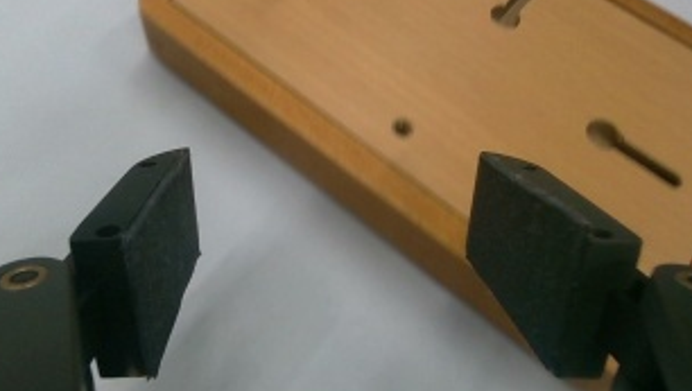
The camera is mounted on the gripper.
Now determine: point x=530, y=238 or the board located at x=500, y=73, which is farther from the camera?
the board located at x=500, y=73
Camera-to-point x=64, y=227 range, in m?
approx. 0.128 m
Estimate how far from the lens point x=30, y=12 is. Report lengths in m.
approx. 0.157 m
